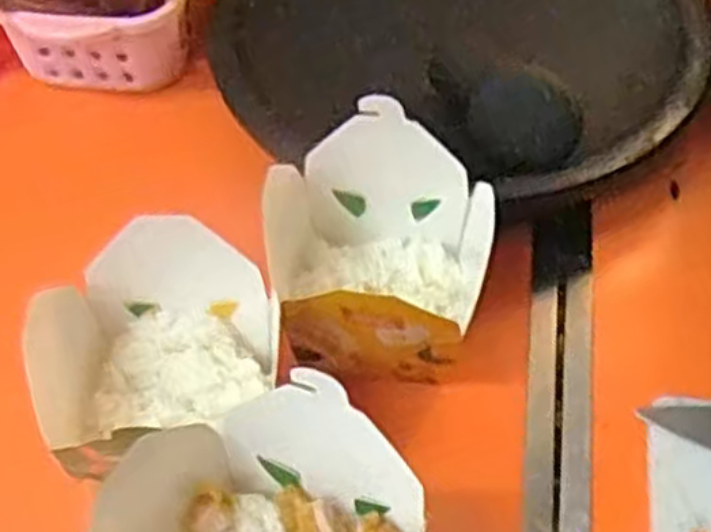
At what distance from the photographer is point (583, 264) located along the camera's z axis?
24.76 inches

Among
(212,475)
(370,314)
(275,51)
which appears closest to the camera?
(212,475)

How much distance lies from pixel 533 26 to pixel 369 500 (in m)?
0.433

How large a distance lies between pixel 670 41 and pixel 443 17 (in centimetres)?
16.9

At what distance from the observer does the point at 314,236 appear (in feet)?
1.985

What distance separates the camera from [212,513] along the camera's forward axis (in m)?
0.435

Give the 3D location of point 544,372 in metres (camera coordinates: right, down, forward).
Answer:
(0.115, 0.065, 0.580)

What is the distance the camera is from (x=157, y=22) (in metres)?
0.699

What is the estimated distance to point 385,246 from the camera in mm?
601

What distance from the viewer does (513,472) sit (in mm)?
539

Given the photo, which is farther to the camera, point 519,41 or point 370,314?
point 519,41

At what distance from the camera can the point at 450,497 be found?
52.9 cm

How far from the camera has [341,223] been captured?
1.992 ft

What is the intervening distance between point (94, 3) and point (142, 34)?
0.060 m

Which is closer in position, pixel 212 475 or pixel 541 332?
pixel 212 475

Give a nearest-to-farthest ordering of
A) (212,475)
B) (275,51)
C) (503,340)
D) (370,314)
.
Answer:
(212,475), (370,314), (503,340), (275,51)

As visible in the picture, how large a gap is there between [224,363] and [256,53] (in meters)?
0.279

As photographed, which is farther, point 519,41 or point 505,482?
point 519,41

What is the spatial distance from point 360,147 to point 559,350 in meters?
0.172

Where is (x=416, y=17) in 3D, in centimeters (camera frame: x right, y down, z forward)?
(4.7, -18.9, 74.4)

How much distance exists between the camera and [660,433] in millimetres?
540

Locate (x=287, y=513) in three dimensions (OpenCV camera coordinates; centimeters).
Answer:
(-3.1, 11.3, 43.8)

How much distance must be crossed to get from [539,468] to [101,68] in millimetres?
432
